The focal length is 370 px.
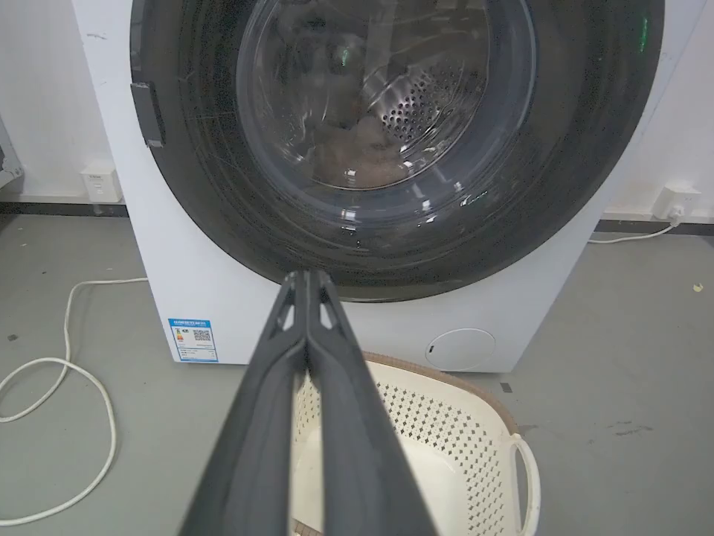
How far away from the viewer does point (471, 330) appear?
0.617 meters

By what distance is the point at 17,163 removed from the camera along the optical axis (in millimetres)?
911

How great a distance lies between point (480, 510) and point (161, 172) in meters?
0.575

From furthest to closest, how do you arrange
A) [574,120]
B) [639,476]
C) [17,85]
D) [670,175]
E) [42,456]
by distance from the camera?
[670,175], [17,85], [639,476], [42,456], [574,120]

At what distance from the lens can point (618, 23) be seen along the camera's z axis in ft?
1.063

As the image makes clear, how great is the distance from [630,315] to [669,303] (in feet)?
0.460

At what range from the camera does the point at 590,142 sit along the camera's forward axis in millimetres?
383

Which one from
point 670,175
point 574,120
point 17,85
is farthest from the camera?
point 670,175

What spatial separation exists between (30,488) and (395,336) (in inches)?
23.58

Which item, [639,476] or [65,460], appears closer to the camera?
[65,460]

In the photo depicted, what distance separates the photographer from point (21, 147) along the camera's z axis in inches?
35.20

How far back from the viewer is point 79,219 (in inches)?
40.33

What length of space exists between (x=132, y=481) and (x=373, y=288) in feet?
1.487

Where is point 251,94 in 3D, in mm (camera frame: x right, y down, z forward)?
(-116, -193, 386)

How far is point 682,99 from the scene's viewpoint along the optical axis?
0.969 m

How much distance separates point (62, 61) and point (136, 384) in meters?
0.812

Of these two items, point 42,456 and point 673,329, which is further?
point 673,329

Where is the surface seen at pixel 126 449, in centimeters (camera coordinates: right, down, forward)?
(-36.0, 28.7, 53.1)

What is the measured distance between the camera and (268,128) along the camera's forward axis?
0.417 m

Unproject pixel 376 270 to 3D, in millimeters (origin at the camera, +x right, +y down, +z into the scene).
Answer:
(24, 4, 474)

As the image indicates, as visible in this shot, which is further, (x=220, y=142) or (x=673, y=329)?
(x=673, y=329)

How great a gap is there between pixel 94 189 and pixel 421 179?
98.7 cm

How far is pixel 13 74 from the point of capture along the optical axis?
0.781 meters
